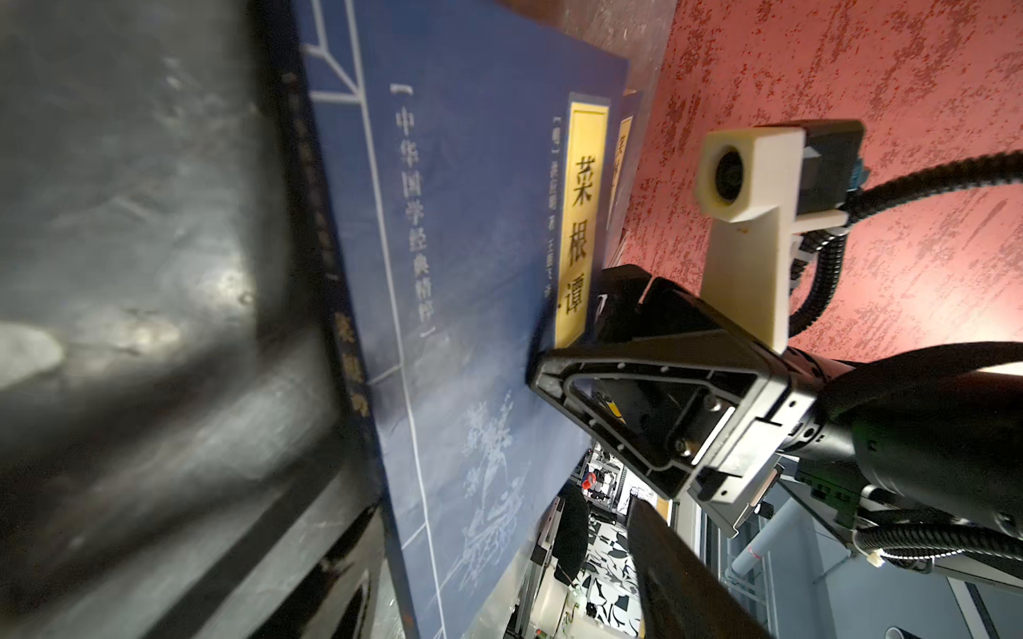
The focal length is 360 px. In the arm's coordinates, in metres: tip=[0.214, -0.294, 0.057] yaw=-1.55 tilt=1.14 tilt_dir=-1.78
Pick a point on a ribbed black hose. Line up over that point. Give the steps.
Ribbed black hose: pixel (879, 198)
Spot straight below the gripper: (420, 482)
Offset right in the picture ≈ 0.150 m
Offset up in the picture ≈ 0.046 m
Picture right, in the arm's axes = (cos(yaw), sin(yaw)) = (cos(-1.55), sin(-1.55)) = (0.021, -1.000)
Picture up, in the arm's axes = (-sin(yaw), cos(yaw)) = (1.000, 0.021)
Move = offset right * picture right + offset up * picture up = 0.150 * (0.021, -1.000) + 0.046 * (1.000, 0.021) = (0.049, -0.149) m
Goal = tip + move = (0.214, -0.294) + (0.049, -0.149) = (0.263, -0.443) m
Length of the move = sqrt(0.049^2 + (-0.149)^2) = 0.157 m
Already lined up (within 0.02 m)? 0.157 >= 0.02, so no
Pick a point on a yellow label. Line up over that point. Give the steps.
Yellow label: pixel (587, 121)
Spot straight below the gripper: (420, 482)
Offset right in the picture ≈ 0.101 m
Offset up in the picture ≈ 0.071 m
Picture right, in the arm's axes = (cos(yaw), sin(yaw)) = (cos(-1.55), sin(-1.55)) = (0.021, -1.000)
Picture up, in the arm's axes = (-sin(yaw), cos(yaw)) = (1.000, 0.021)
Move = offset right * picture right + offset up * picture up = 0.101 * (0.021, -1.000) + 0.071 * (1.000, 0.021) = (0.073, -0.100) m
Goal = tip + move = (0.214, -0.294) + (0.073, -0.100) = (0.287, -0.394) m
Length of the move = sqrt(0.073^2 + (-0.100)^2) = 0.124 m
Already lined up (within 0.02 m)? 0.124 >= 0.02, so no
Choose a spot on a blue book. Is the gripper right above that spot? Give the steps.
Blue book: pixel (453, 109)
Spot straight below the gripper: (420, 482)
Offset right in the picture ≈ 0.033 m
Offset up in the picture ≈ 0.084 m
Picture right, in the arm's axes = (cos(yaw), sin(yaw)) = (cos(-1.55), sin(-1.55)) = (0.021, -1.000)
Picture up, in the arm's axes = (-sin(yaw), cos(yaw)) = (1.000, 0.021)
Move = offset right * picture right + offset up * picture up = 0.033 * (0.021, -1.000) + 0.084 * (1.000, 0.021) = (0.085, -0.031) m
Goal = tip + move = (0.214, -0.294) + (0.085, -0.031) = (0.299, -0.325) m
Length of the move = sqrt(0.085^2 + (-0.031)^2) = 0.090 m
Lined up (within 0.02 m)? 0.090 >= 0.02, so no
